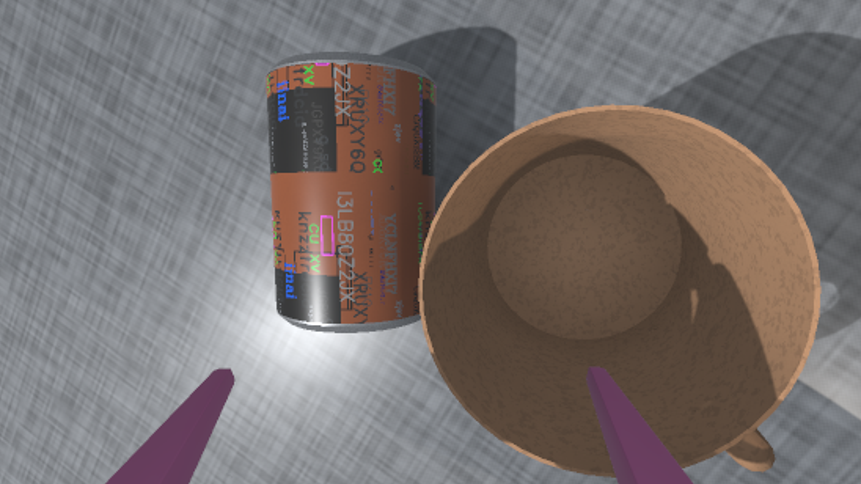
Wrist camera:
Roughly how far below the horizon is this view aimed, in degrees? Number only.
73
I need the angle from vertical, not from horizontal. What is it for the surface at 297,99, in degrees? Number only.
80
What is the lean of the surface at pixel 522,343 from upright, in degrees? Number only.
0
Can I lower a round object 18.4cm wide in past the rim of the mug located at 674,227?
No.
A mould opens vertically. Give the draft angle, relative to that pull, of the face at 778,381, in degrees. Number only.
1
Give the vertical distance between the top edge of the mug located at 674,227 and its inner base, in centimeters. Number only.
11.2
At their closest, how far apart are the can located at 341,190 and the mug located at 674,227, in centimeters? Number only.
1.9
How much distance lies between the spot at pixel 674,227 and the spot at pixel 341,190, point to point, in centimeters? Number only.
15.1
